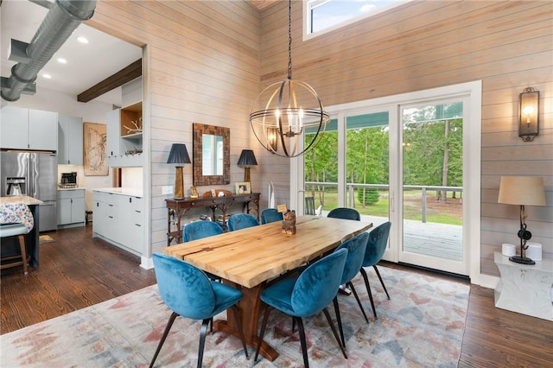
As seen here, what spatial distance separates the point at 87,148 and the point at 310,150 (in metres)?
5.92

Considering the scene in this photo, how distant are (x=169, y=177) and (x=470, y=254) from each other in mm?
4114

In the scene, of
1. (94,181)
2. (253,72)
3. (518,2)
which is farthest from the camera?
(94,181)

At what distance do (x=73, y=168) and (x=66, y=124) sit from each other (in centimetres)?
111

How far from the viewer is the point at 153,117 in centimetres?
373

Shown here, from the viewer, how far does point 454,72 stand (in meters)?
3.39

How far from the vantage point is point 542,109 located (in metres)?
2.88

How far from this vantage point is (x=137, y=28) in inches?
139

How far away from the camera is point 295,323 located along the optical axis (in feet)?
7.77

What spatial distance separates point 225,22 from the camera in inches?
186

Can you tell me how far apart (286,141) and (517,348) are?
12.7 ft

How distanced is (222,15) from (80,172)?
542cm

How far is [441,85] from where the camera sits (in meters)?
3.49

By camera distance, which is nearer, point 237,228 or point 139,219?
point 237,228

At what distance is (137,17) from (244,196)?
115 inches

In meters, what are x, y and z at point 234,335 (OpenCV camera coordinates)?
(-0.34, 1.22, 2.20)

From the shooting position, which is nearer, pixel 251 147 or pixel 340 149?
pixel 340 149

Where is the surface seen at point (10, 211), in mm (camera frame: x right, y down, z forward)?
(-3103, 318, 3195)

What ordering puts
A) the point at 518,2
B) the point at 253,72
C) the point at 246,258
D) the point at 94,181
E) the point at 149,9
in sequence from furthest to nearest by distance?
the point at 94,181, the point at 253,72, the point at 149,9, the point at 518,2, the point at 246,258

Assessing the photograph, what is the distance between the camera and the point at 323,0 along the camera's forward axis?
4637 mm

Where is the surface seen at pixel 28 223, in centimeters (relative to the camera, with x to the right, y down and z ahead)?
(-305, 48, 337)

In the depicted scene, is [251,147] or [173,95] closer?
[173,95]

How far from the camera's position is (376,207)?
13.6 feet
